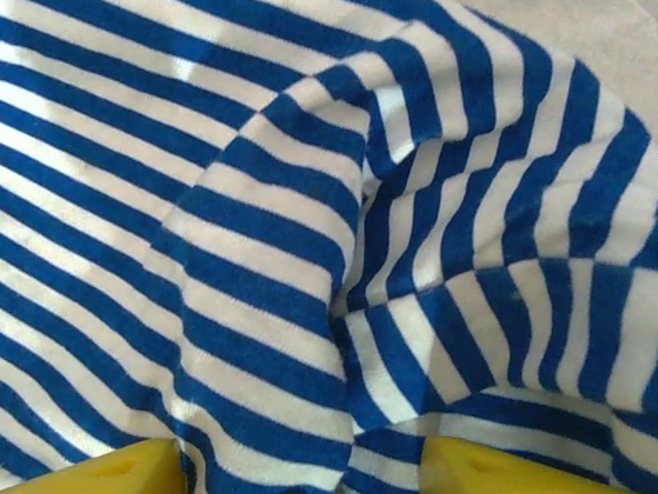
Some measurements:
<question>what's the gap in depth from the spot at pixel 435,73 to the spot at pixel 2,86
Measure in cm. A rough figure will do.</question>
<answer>approx. 2 centimeters</answer>
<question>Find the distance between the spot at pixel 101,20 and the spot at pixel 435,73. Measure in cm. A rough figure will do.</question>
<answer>approx. 7 centimeters</answer>
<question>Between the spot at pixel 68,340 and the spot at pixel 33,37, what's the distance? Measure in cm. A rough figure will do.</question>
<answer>approx. 7 centimeters</answer>
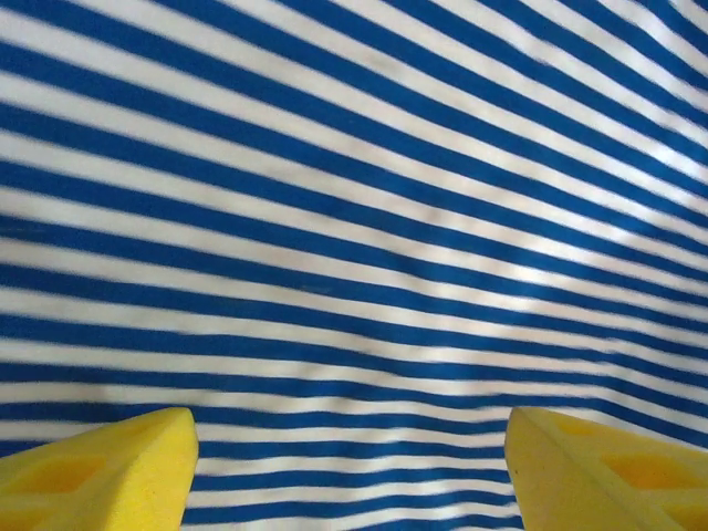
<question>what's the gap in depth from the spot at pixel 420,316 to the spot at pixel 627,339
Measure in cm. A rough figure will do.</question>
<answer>approx. 4 centimeters</answer>
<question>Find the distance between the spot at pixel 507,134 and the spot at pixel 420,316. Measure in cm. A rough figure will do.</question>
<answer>approx. 5 centimeters</answer>
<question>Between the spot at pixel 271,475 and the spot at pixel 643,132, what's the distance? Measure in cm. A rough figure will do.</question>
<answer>approx. 15 centimeters</answer>
